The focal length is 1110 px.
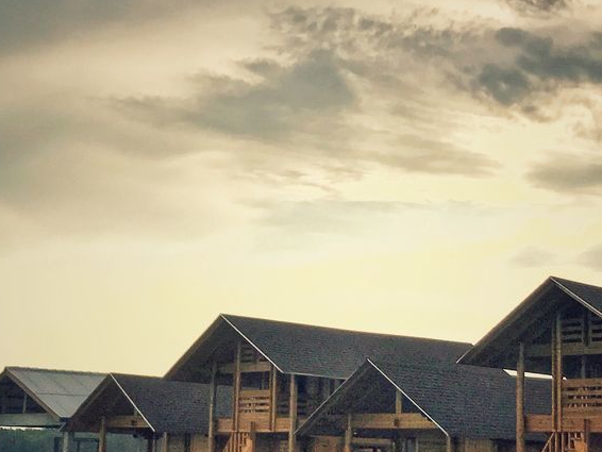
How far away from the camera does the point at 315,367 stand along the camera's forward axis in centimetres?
3897

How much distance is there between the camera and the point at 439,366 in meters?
36.5

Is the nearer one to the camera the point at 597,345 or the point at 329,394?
the point at 597,345

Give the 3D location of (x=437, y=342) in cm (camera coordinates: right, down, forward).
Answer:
(598, 514, 4794)

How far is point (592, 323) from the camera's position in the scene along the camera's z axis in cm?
2990

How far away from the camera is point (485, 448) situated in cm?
3340

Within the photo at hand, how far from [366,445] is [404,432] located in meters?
1.66

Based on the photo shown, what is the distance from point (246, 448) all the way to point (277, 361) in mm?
3699

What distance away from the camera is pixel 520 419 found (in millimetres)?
29782

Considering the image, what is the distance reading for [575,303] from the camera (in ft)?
98.9

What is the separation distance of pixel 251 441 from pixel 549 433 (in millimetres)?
12530

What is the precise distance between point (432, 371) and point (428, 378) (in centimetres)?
81

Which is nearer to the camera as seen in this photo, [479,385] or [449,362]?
[479,385]

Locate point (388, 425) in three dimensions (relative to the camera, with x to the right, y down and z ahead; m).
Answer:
(2.63, 6.00, 32.80)

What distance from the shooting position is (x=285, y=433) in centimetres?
3886

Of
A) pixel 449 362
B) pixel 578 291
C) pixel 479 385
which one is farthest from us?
pixel 449 362

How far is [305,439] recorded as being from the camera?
39.7 metres

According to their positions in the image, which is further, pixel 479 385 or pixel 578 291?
pixel 479 385

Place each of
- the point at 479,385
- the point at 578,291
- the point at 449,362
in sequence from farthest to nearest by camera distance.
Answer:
the point at 449,362 → the point at 479,385 → the point at 578,291

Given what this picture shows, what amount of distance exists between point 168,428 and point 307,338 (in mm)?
6615

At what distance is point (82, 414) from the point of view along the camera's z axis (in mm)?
43311

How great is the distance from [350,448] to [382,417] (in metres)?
1.50

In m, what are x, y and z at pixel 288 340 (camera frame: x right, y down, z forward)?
(-0.43, 4.22, 40.29)
